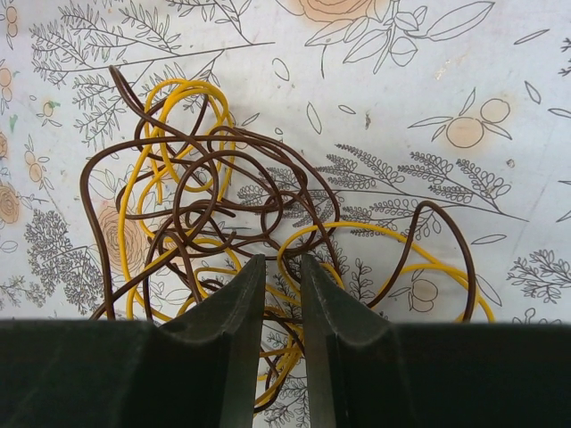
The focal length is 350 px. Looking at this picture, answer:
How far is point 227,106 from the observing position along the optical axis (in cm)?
15.3

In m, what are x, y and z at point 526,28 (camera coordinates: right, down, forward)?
(0.075, -0.059, 0.109)

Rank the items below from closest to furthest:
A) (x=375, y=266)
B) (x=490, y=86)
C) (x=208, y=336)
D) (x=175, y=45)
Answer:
(x=208, y=336)
(x=490, y=86)
(x=375, y=266)
(x=175, y=45)

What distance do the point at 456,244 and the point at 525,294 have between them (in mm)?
28

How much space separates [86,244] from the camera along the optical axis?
0.689ft

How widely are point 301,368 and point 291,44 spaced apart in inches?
5.61

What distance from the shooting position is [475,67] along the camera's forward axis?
116mm

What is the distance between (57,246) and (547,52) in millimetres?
264

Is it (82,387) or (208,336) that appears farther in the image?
(208,336)

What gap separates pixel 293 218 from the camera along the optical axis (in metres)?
0.152

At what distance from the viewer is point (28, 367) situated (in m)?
0.031

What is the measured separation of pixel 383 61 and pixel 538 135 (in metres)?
0.057

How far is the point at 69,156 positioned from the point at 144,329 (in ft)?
0.677

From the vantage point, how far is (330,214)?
5.70 inches

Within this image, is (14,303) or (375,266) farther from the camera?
(14,303)

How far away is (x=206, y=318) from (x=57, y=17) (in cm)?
20.1

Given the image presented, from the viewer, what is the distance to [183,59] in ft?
0.527

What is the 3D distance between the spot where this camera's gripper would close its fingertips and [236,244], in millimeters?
27

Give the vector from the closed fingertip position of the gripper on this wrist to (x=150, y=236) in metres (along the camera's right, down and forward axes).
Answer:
(-0.070, -0.009, 0.036)

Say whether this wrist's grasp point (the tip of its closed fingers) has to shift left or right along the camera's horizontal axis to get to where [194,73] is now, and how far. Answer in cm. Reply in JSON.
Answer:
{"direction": "left", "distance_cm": 4.1}

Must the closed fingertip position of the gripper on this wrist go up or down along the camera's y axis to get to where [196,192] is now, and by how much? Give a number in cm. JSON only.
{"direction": "up", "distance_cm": 3.1}

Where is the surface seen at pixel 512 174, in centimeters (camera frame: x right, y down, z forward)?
(7.6, -1.5, 11.7)

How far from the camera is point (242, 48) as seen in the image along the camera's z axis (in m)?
0.148

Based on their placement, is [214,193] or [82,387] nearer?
[82,387]

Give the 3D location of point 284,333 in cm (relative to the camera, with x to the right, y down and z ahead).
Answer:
(-0.1, 5.4, 16.4)

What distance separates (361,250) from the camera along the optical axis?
14.2 centimetres

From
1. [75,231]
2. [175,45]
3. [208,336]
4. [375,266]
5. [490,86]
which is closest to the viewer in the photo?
[208,336]
